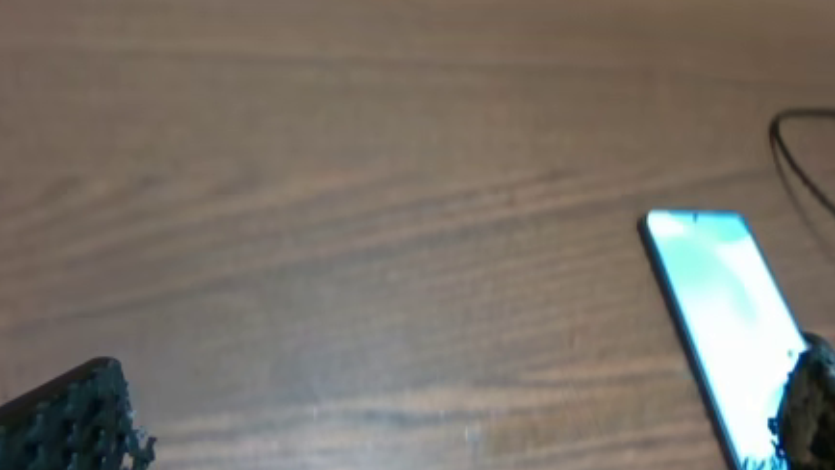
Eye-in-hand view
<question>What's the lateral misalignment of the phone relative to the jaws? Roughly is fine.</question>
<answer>Right 16 cm</answer>
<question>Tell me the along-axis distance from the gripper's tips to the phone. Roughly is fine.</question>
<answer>20 cm</answer>
